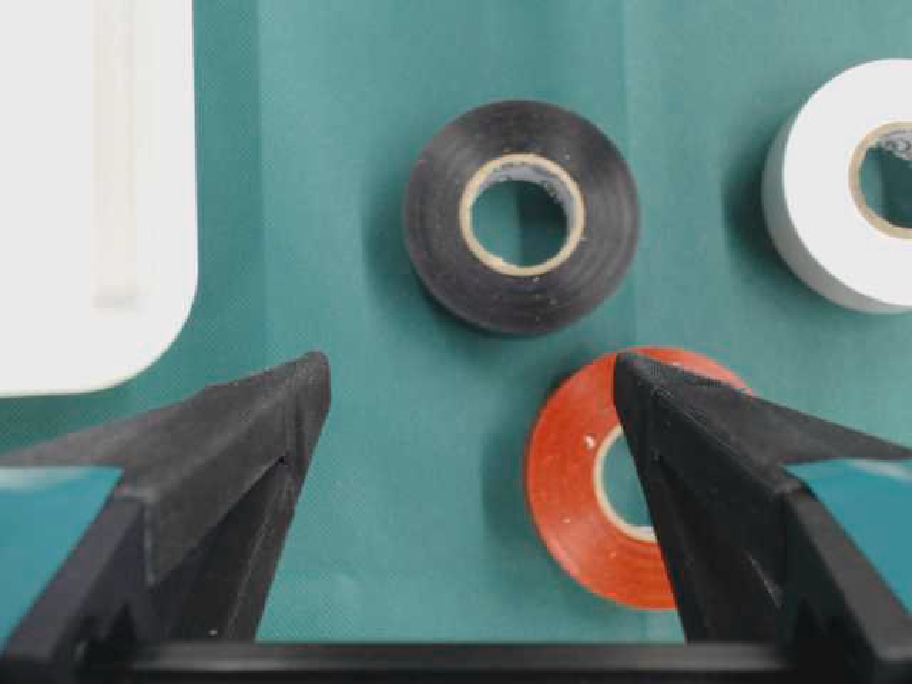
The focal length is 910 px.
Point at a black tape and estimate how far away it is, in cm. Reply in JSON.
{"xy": [502, 302], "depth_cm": 26.2}
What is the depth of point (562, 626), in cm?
27.0
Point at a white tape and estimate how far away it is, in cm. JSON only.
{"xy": [834, 241], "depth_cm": 26.7}
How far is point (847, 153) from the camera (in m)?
0.270
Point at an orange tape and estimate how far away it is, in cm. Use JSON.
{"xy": [613, 556], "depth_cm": 25.5}
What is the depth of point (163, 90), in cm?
24.1
